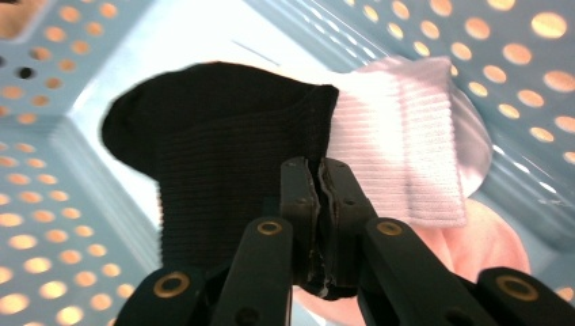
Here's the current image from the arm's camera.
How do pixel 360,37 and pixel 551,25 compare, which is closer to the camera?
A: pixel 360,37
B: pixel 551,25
B
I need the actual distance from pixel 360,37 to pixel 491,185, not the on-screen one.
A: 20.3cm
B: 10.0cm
B
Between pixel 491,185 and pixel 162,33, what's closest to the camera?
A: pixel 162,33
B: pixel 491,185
B
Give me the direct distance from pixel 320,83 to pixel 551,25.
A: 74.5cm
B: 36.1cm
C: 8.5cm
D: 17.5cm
C
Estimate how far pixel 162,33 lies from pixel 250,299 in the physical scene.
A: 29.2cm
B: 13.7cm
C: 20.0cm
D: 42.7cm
C
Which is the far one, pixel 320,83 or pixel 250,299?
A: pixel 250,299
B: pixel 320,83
B
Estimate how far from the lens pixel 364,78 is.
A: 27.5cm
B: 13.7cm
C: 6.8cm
B
